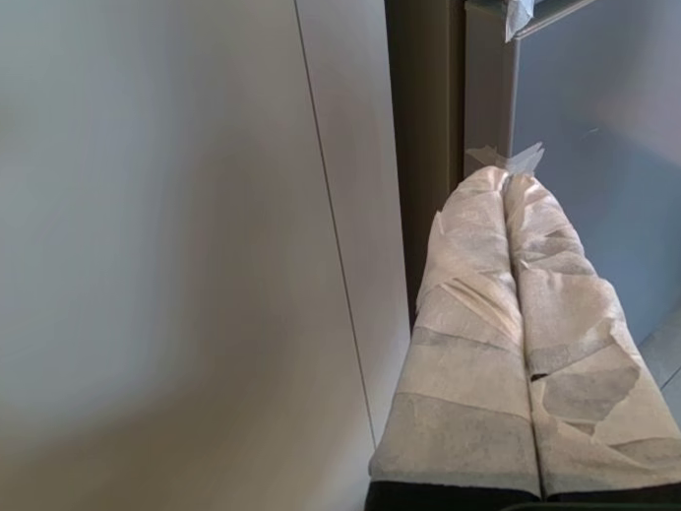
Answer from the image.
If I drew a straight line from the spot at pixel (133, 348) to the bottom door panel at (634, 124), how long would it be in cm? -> Roughly 45.8 cm.
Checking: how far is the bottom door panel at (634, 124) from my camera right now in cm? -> Roughly 56.4 cm.
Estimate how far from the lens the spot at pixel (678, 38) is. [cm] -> Roughly 52.9 cm.
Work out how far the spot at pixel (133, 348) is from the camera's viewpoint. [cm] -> Roughly 44.0 cm.
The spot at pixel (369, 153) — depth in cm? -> Roughly 47.8 cm.
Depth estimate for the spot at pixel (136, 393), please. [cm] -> Roughly 46.5 cm.
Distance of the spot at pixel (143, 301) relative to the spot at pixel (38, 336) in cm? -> Roughly 5.8 cm.
